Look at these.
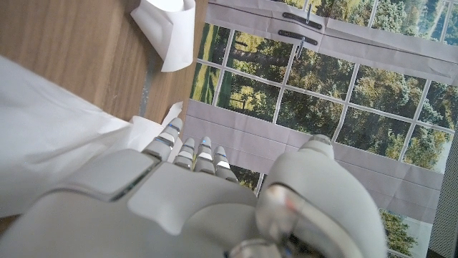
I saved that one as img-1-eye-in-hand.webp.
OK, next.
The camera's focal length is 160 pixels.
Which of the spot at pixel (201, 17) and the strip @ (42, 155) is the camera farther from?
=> The spot at pixel (201, 17).
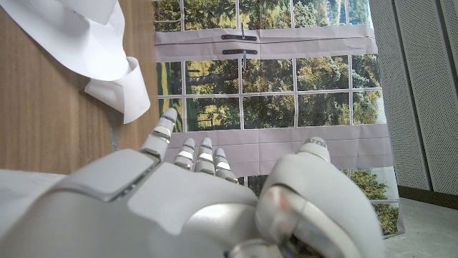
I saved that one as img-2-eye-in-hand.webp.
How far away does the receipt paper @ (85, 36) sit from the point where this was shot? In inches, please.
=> 8.3 inches.
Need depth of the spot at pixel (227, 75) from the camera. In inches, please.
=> 22.4 inches.
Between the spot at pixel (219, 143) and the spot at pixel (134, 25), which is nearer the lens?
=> The spot at pixel (134, 25).
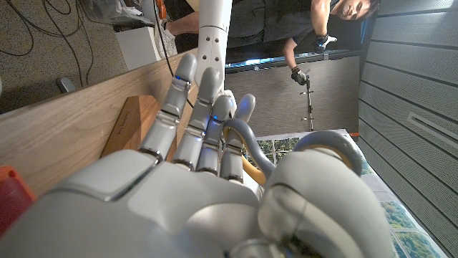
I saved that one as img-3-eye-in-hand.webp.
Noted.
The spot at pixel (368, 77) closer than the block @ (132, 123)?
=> No.
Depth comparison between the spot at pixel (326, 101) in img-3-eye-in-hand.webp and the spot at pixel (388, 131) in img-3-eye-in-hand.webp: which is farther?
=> The spot at pixel (326, 101) in img-3-eye-in-hand.webp.
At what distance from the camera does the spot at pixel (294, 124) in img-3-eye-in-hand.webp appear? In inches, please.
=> 79.3 inches.
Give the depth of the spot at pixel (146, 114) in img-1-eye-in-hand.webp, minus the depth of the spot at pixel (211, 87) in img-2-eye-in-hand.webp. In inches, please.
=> -12.2 inches.
